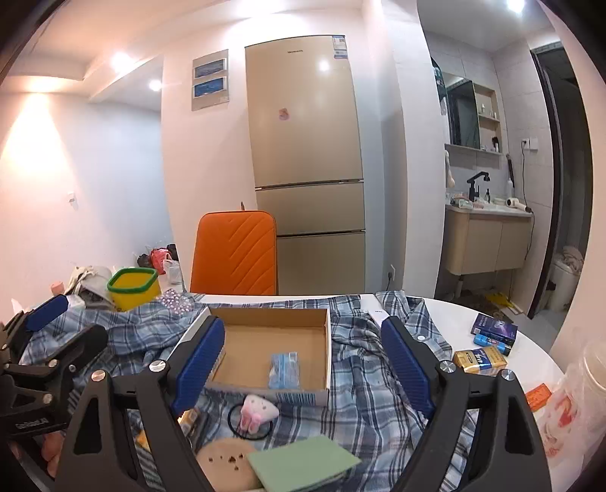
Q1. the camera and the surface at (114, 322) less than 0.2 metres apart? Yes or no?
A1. No

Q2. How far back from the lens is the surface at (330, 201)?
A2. 1.067 metres

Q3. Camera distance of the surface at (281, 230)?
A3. 1.133 metres

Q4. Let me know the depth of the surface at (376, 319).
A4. 0.397 metres

